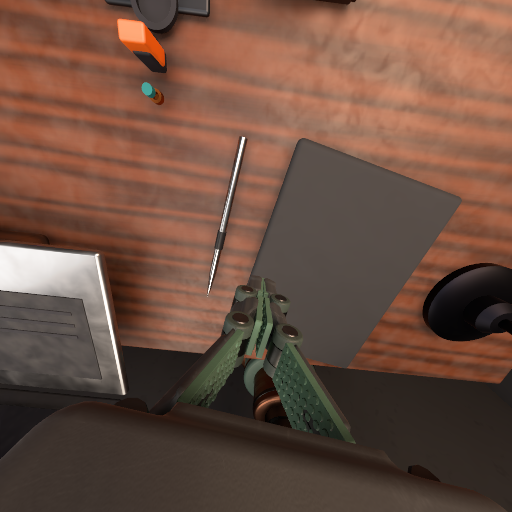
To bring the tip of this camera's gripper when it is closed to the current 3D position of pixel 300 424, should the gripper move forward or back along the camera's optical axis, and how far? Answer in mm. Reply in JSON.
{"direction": "back", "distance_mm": 88}

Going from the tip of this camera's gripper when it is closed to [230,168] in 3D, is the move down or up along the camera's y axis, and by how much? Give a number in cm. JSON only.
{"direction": "up", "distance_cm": 20.6}

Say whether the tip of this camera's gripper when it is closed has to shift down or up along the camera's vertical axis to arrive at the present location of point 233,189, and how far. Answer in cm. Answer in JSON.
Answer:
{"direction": "up", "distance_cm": 16.5}

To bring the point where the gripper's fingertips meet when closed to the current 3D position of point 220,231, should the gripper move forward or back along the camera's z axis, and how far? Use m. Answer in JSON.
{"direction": "forward", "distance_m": 0.244}

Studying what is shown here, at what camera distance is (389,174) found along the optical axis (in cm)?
35.8

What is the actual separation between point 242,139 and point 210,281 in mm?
299

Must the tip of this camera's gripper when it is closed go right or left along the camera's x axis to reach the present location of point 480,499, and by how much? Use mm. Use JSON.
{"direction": "right", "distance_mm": 41}

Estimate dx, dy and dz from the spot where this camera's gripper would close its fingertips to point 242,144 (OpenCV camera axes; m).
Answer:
(-0.027, -0.236, 0.186)

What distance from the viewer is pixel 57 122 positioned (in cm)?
36.1

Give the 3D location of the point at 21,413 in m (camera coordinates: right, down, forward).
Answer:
(-0.491, 0.330, 0.410)

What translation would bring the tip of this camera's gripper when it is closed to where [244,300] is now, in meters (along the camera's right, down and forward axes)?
(-0.011, -0.005, -0.033)

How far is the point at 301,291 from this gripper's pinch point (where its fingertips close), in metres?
0.304

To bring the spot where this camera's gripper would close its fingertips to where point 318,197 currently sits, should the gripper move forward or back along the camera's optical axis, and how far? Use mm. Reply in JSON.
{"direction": "forward", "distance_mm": 208}

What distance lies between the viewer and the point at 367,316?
47.0cm

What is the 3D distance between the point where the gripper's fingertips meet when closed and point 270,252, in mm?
256

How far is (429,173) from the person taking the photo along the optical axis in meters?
0.376

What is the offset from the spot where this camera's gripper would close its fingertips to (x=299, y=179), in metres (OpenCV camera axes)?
(0.078, -0.178, 0.197)

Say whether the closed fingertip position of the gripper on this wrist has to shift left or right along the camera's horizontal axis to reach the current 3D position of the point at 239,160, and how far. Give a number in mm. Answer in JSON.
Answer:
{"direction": "left", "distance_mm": 33}
